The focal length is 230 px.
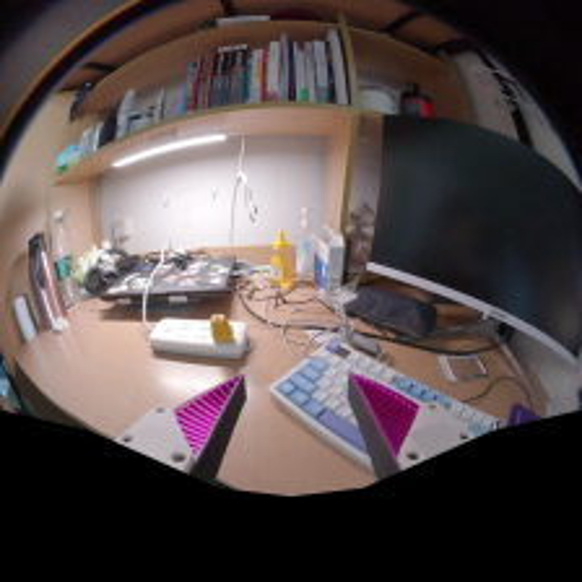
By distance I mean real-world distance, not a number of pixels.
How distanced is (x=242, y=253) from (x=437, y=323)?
59.3 cm

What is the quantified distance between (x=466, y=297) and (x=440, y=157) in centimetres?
26.8

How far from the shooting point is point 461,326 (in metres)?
0.421

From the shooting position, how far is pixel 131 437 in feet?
0.200

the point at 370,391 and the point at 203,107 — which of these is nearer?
the point at 370,391

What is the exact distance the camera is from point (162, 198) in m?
0.752

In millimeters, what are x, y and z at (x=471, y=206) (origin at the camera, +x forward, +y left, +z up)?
(284, -321, 149)

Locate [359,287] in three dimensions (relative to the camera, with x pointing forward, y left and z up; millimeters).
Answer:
(620, -192, 9)

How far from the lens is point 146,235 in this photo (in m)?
0.806

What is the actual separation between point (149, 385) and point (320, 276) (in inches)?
19.23

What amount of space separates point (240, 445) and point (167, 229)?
863 mm

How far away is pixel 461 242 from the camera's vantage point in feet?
1.041

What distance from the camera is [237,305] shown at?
519mm

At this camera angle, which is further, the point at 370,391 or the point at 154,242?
the point at 154,242

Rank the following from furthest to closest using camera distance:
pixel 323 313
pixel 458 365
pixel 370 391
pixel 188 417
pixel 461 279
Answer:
pixel 323 313 > pixel 461 279 > pixel 458 365 > pixel 370 391 > pixel 188 417

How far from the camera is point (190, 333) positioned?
0.362 meters

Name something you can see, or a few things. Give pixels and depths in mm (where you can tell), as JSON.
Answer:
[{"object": "desk", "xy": [105, 365], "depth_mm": 291}, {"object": "yellowish plug", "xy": [224, 328], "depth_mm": 329}, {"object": "dark monitor", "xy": [463, 209], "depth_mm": 297}, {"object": "white power strip", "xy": [193, 333], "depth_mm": 361}, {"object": "light keyboard", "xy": [318, 391], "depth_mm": 260}, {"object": "bookshelf", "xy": [248, 79]}]

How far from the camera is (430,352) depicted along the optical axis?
13.90 inches
